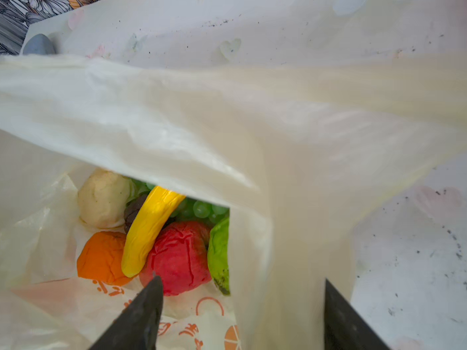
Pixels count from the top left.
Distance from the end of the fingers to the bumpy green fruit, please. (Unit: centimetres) 10.5
